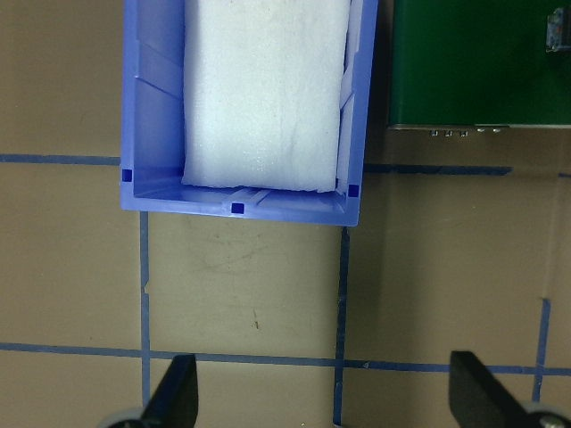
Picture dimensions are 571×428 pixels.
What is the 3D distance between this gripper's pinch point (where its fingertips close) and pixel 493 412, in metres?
0.065

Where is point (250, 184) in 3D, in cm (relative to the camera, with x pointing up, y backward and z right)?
(3.4, -45.0, -4.1)

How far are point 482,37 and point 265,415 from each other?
1.591ft

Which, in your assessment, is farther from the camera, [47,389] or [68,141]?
[47,389]

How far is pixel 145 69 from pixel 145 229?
0.675 ft

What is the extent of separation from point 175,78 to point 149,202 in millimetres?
148

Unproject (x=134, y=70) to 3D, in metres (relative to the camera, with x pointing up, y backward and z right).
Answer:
(0.118, -0.337, -0.125)

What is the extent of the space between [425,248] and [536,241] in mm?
127

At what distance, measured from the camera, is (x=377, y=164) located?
1.552 feet

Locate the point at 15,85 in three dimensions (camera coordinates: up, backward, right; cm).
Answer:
(15.2, -47.9, -31.7)

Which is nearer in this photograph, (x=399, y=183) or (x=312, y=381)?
(x=399, y=183)

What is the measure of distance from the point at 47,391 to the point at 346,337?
387 millimetres

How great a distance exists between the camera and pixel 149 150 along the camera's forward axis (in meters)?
0.374

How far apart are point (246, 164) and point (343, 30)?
0.171 meters

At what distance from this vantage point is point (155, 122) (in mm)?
383

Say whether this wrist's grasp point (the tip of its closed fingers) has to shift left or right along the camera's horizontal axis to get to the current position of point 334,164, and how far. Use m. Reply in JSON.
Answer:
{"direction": "right", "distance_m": 0.037}

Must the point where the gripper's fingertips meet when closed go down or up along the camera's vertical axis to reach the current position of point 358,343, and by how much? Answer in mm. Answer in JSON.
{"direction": "down", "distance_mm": 98}

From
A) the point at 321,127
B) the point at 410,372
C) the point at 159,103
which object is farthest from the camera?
the point at 410,372

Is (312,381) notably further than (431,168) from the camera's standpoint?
Yes

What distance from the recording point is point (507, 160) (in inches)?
18.37

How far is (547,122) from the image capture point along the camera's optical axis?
1.278 feet

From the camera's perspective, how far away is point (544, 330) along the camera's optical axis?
1.607ft

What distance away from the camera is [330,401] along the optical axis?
512 mm

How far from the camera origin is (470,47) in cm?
38.6

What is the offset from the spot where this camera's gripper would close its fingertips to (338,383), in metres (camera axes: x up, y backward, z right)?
(-0.150, -0.348, 0.050)

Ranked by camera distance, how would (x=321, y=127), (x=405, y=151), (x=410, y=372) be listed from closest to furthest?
(x=321, y=127) → (x=405, y=151) → (x=410, y=372)

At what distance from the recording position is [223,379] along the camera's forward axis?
51.4cm
